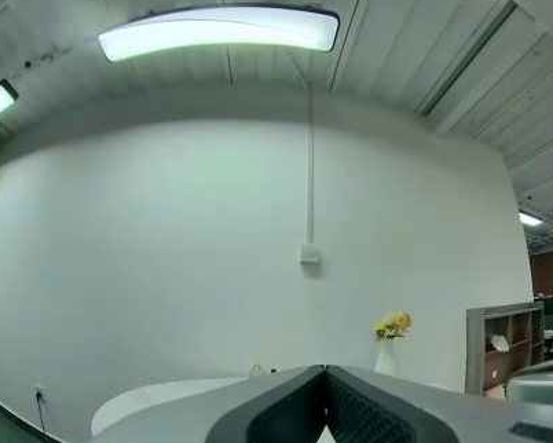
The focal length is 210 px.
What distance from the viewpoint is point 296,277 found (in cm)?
93.0

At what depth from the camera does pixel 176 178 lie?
1123 mm

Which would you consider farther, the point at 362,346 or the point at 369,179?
the point at 369,179

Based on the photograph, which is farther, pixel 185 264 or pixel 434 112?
pixel 434 112

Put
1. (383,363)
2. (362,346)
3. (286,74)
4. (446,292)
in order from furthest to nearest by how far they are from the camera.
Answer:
(286,74)
(446,292)
(362,346)
(383,363)

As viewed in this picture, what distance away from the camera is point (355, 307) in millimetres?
873

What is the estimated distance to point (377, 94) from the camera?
1396 millimetres

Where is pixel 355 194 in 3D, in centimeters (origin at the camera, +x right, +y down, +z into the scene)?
(42.6, -15.9, 109.8)

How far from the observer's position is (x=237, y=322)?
2.812ft

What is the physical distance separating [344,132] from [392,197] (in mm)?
516

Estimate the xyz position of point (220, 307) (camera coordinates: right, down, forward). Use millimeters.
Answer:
(-260, 371, 882)

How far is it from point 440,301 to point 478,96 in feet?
4.93

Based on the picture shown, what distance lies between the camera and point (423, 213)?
1.07m

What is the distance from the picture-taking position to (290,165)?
1154mm

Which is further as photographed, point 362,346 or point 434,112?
point 434,112

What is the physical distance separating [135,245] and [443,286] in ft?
5.53

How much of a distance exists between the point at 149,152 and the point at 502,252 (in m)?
2.52

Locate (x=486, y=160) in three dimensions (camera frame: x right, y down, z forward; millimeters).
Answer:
(1849, -690, 1325)

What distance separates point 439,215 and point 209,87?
1.76m

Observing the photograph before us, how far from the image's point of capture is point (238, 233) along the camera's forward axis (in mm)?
1009

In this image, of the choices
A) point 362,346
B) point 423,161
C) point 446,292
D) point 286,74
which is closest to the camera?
point 362,346

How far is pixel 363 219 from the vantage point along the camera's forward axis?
1.04 m

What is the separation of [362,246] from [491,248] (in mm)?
1106
